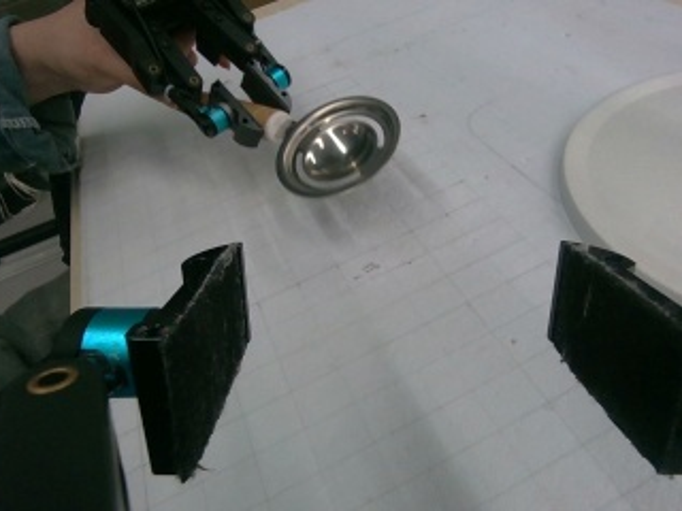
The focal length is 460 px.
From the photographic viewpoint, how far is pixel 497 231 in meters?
0.253

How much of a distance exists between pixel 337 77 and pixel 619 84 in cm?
22.0

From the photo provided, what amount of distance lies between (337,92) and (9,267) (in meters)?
1.404

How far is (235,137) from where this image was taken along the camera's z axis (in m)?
0.283

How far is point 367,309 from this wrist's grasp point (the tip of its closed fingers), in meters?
0.126

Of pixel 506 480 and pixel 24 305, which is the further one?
pixel 24 305

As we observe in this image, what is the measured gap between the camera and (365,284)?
9.74 inches

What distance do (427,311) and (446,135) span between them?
0.483 feet

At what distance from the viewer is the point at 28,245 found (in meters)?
1.434

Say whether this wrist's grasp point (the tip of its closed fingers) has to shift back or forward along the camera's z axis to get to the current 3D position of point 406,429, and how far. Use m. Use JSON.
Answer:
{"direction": "forward", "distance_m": 0.081}

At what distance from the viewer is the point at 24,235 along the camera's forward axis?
4.707 ft

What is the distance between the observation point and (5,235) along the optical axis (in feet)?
4.822

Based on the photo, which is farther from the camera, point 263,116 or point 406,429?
point 263,116

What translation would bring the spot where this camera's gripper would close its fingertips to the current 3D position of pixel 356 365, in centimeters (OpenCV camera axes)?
(-0.4, 4.5, 10.5)

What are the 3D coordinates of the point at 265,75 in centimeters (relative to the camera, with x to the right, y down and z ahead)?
(-4.7, -11.3, 29.0)

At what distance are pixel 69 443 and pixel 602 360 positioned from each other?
0.290 feet

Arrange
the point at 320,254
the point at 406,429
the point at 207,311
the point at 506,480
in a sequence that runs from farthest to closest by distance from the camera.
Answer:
the point at 320,254 > the point at 406,429 > the point at 506,480 > the point at 207,311

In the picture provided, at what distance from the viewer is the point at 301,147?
25.6 centimetres

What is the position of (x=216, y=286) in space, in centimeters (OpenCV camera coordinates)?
(-2.4, 0.6, 9.1)

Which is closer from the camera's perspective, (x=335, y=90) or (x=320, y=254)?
(x=320, y=254)

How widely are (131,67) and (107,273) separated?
127mm

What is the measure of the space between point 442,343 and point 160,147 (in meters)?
0.293

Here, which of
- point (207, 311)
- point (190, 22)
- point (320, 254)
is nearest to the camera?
point (207, 311)

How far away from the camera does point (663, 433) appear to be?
0.072 m

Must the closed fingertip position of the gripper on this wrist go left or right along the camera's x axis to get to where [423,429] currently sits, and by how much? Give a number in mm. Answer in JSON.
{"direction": "right", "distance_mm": 23}

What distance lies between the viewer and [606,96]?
31.1 centimetres

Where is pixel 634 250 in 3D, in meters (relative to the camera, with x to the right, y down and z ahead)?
(0.138, -0.003, 0.213)
